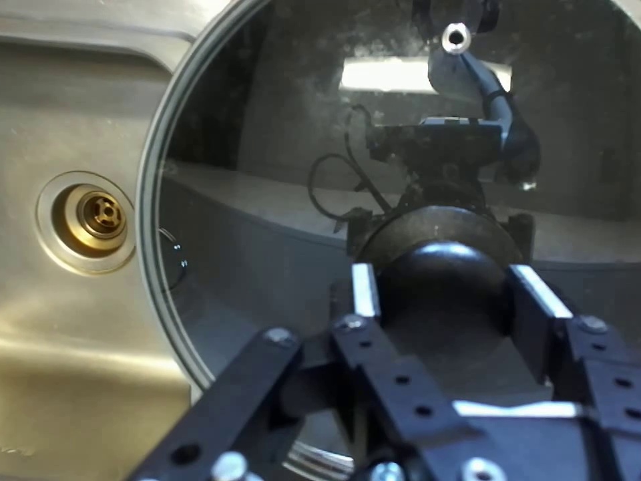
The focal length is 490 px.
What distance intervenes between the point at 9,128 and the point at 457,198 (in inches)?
20.00

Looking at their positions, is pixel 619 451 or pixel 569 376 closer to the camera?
pixel 619 451

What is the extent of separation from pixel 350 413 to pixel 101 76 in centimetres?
47.2

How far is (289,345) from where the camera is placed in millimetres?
115

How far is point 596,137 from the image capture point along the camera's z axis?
0.657 feet

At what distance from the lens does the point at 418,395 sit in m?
0.091

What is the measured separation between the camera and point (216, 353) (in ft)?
0.772

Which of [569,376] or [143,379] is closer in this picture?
[569,376]

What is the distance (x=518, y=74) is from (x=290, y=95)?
95mm

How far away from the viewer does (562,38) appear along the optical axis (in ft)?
0.630

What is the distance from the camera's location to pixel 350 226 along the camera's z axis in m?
0.216

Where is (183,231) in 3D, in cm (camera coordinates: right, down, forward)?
(-6.1, -0.4, 22.5)

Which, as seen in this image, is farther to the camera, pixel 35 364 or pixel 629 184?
pixel 35 364

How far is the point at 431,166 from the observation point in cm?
20.8

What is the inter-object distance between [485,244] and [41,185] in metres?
0.532

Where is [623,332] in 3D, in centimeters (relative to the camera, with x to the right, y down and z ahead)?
(13.6, 4.1, 21.2)

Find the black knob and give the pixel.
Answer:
[447, 257]

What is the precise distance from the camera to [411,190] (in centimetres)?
21.0
